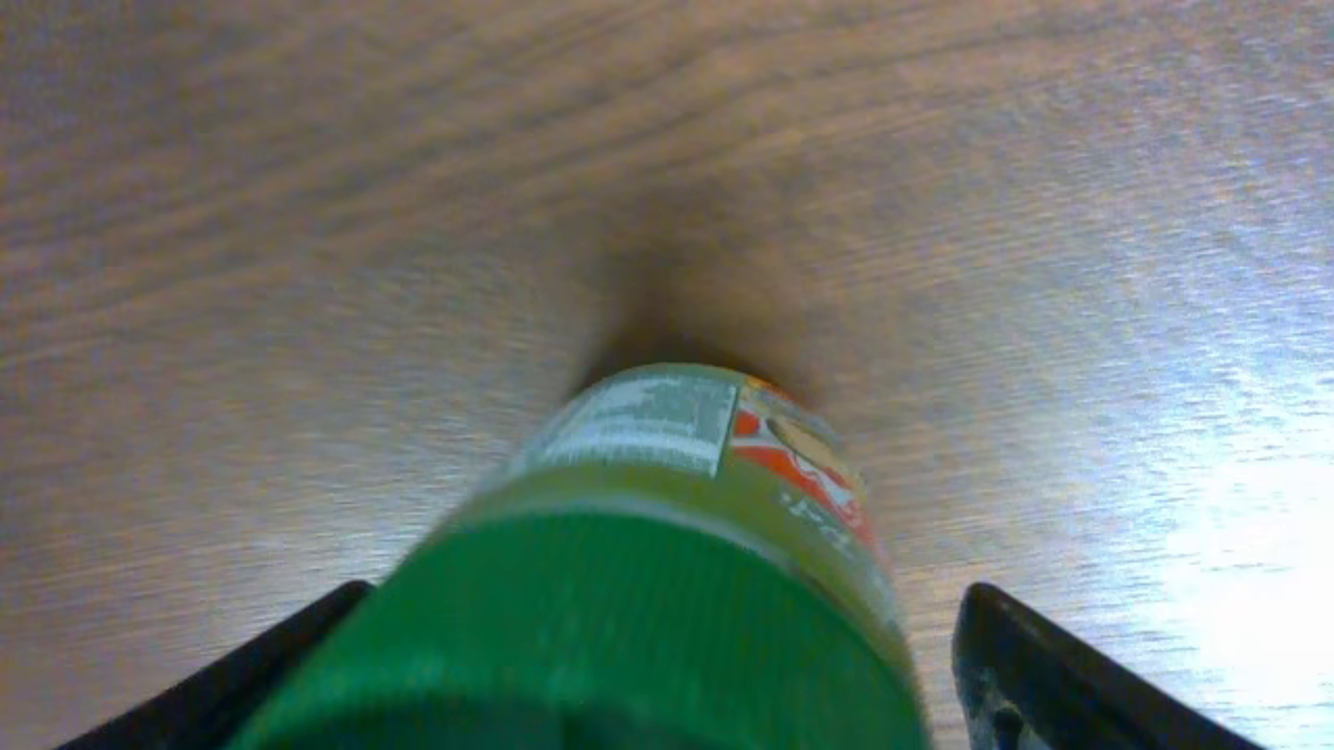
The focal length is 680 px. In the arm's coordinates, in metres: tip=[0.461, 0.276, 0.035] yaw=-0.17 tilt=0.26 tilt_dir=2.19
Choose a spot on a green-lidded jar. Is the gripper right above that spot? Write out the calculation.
Green-lidded jar: pixel (640, 605)
Spot straight below the gripper: (698, 504)
Gap right in the picture ≈ 0.005 m, ignoring height (the point only appears left of the landing spot because of the viewpoint)
Gap up in the picture ≈ 0.024 m, ignoring height (the point only appears below the landing spot because of the viewpoint)
Picture right, in the arm's axes = (cos(yaw), sin(yaw)) = (cos(-0.17), sin(-0.17)) = (0.986, -0.169)
Picture up, in the arm's axes = (-sin(yaw), cos(yaw)) = (0.169, 0.986)
Move = gap right × picture right + gap up × picture up = 0.005 × (0.986, -0.169) + 0.024 × (0.169, 0.986) = (0.009, 0.023) m
New position = tip + move = (0.461, 0.276) + (0.009, 0.023) = (0.470, 0.299) m
Distance to move = √(0.009² + 0.023²) = 0.025 m
Lined up (within 0.02 m)? 0.025 ≥ 0.02, so no
